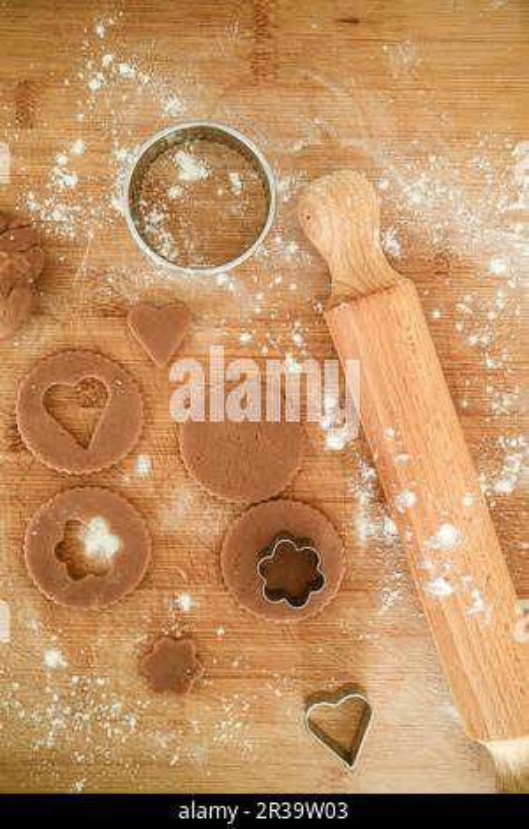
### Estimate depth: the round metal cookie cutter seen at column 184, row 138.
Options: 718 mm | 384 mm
718 mm

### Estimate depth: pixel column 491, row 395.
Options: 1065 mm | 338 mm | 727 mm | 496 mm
727 mm

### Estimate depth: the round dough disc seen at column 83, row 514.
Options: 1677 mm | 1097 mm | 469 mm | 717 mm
717 mm

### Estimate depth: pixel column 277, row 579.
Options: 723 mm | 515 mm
723 mm

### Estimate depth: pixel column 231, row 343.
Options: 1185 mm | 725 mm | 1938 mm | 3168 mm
725 mm

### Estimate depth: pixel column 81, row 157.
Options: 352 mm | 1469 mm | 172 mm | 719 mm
719 mm

